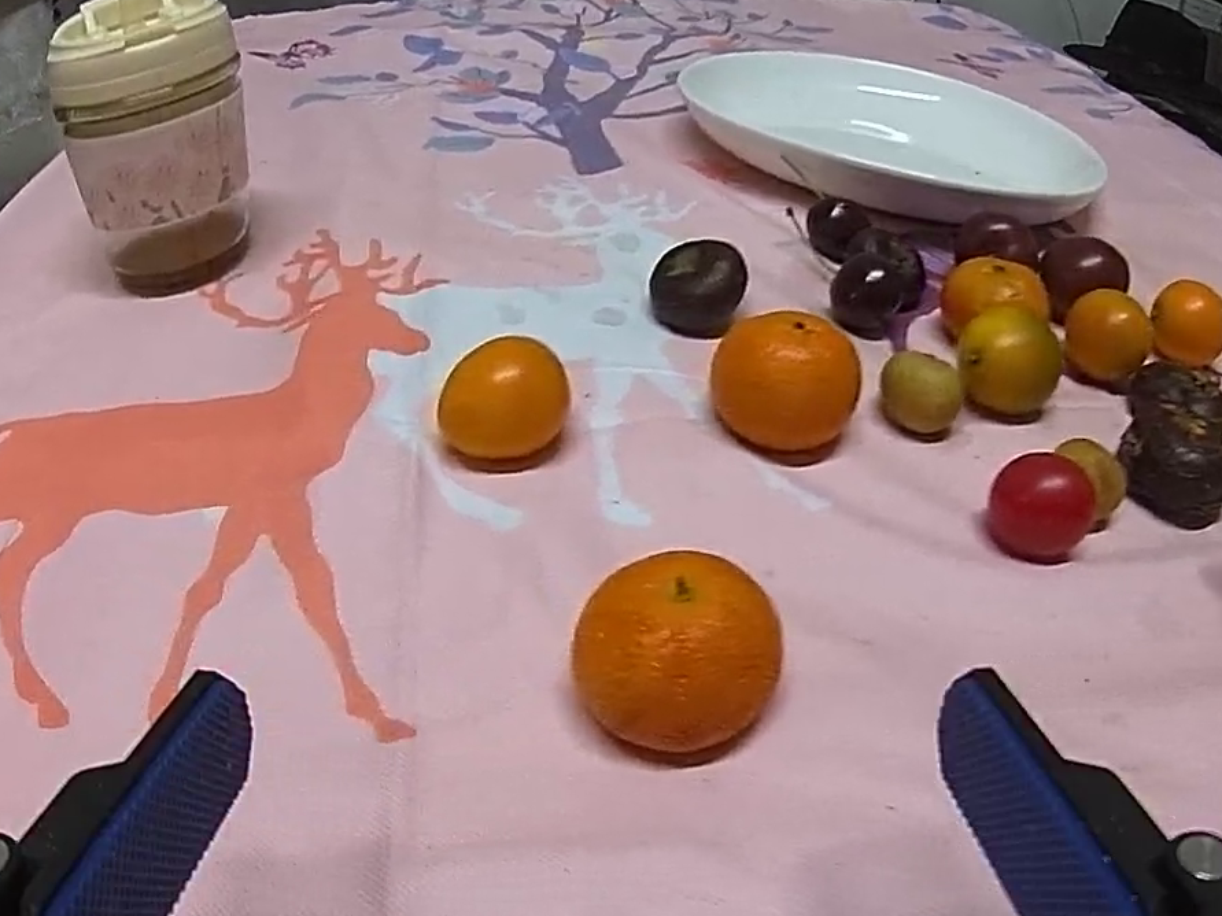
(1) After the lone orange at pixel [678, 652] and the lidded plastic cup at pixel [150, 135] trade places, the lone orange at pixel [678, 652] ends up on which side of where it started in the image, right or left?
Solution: left
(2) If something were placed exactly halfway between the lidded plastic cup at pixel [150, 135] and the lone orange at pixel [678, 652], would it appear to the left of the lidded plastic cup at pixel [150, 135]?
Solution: no
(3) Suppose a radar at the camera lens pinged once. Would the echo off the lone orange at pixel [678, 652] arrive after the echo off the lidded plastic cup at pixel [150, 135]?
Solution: no
